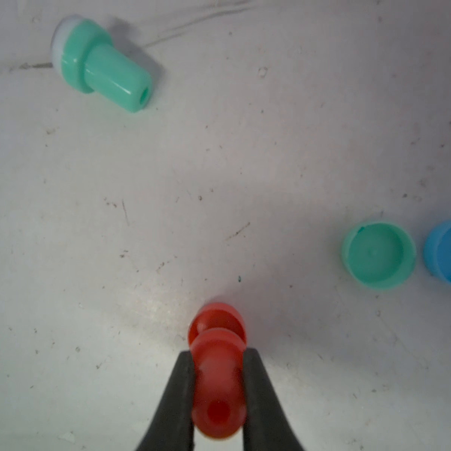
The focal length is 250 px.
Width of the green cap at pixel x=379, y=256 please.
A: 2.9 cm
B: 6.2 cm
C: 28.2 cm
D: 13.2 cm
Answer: A: 2.9 cm
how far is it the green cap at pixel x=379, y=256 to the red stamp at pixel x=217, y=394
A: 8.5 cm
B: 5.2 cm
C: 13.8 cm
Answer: A: 8.5 cm
